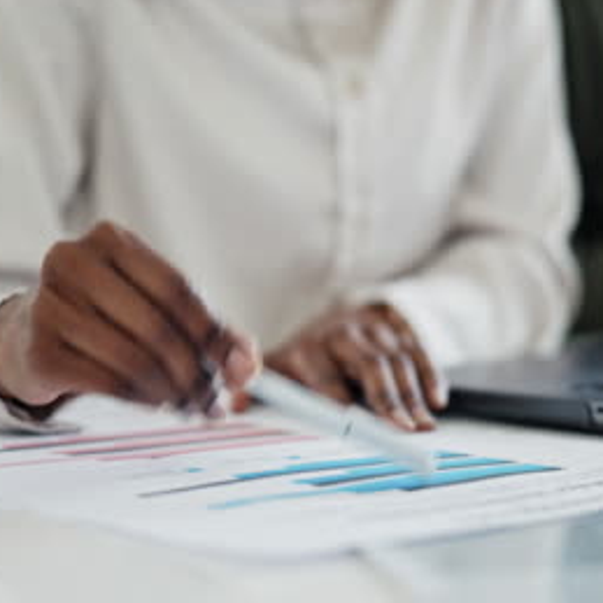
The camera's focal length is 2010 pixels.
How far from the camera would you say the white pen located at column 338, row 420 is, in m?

About 0.691 m

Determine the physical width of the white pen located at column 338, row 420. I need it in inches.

About 0.4 in

